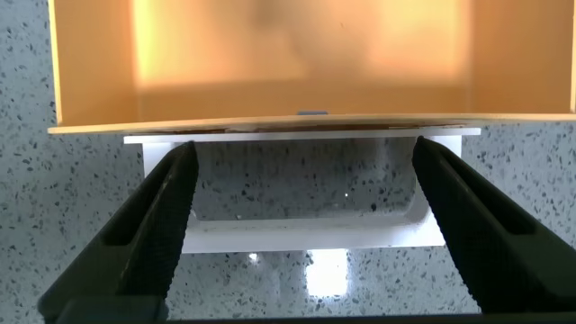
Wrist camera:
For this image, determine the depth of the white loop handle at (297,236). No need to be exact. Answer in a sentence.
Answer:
The z-distance from the camera to the white loop handle at (297,236) is 14 cm.
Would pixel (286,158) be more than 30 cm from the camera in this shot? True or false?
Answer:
false
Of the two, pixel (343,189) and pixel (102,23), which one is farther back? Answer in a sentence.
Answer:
Of pixel (343,189) and pixel (102,23), the one sitting further away is pixel (343,189).
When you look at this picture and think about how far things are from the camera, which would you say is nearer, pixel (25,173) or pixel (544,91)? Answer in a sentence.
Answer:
Comparing pixel (25,173) with pixel (544,91), the nearer to the camera is pixel (544,91).
